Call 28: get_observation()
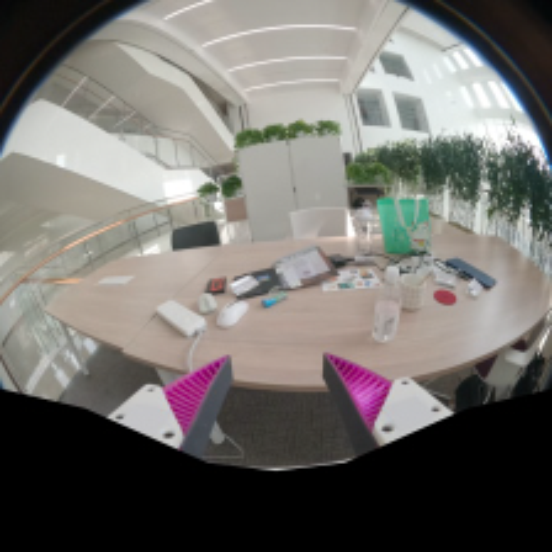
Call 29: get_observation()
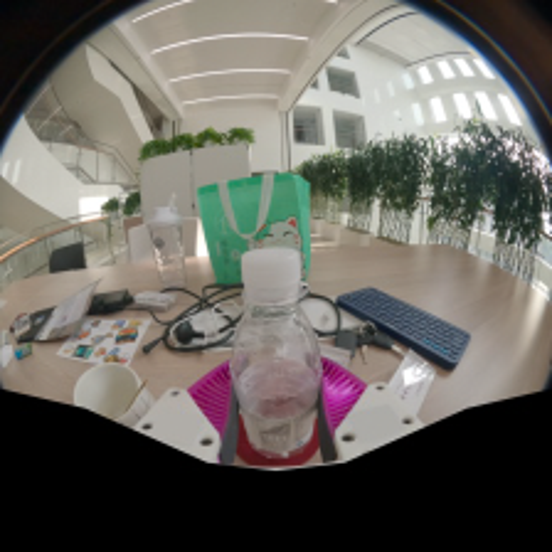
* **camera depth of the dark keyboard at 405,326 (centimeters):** 30
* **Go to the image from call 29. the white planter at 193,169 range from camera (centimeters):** 236
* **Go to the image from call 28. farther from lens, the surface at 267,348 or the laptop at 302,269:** laptop at 302,269
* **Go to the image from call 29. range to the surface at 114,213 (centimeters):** 237
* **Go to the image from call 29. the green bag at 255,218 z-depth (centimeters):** 45
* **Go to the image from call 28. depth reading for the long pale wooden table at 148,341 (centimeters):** 54
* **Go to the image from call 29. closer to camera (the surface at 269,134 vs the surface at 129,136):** surface at 129,136
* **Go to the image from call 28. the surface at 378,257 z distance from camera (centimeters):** 86
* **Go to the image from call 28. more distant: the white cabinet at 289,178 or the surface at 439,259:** white cabinet at 289,178
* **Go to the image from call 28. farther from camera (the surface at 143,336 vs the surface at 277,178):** surface at 277,178
